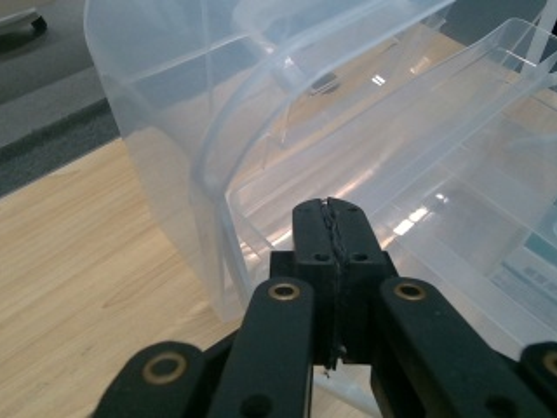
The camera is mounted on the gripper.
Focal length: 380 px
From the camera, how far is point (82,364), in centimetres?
32.0 centimetres.
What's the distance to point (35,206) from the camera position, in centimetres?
41.2 centimetres.
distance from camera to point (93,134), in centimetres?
130.6 centimetres.
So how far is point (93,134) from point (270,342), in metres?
1.425 metres.
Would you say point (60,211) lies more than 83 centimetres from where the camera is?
No.
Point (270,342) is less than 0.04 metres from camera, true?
No.
